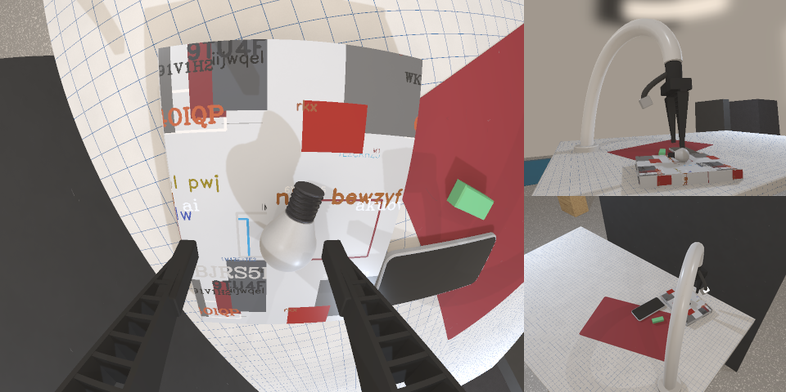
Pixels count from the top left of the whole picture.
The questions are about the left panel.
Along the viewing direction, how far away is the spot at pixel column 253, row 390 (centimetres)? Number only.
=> 81.4
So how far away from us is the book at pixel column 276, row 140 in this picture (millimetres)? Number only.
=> 132
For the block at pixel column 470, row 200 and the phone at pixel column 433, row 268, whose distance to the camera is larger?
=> phone
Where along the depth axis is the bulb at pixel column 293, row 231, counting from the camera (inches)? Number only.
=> 4.9
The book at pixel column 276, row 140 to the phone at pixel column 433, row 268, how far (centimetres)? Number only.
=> 20.0
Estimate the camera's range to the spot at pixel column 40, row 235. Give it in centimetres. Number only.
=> 25.3
